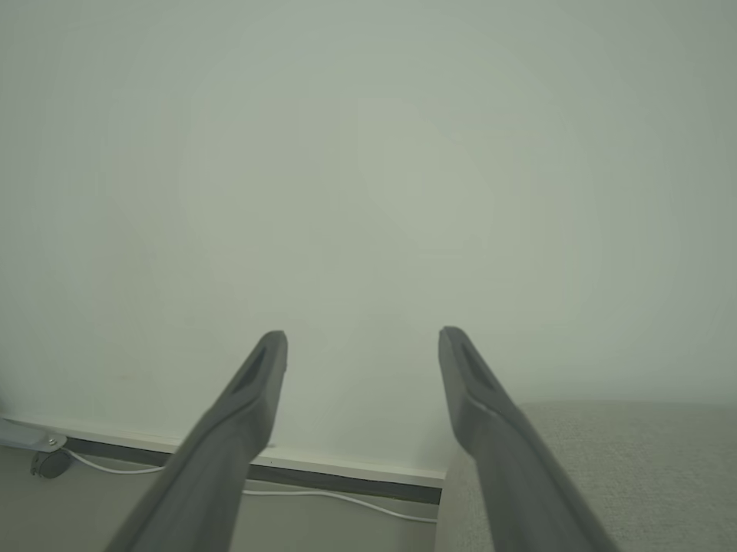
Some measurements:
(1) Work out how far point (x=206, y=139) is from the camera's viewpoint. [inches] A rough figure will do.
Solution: 19 in
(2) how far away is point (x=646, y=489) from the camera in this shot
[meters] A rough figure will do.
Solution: 0.27 m
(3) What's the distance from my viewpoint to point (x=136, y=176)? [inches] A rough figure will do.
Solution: 21 in
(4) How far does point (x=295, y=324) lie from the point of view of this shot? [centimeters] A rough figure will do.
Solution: 58 cm
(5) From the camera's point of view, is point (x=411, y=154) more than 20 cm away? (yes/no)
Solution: yes
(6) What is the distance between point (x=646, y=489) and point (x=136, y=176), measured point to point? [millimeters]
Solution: 662 mm
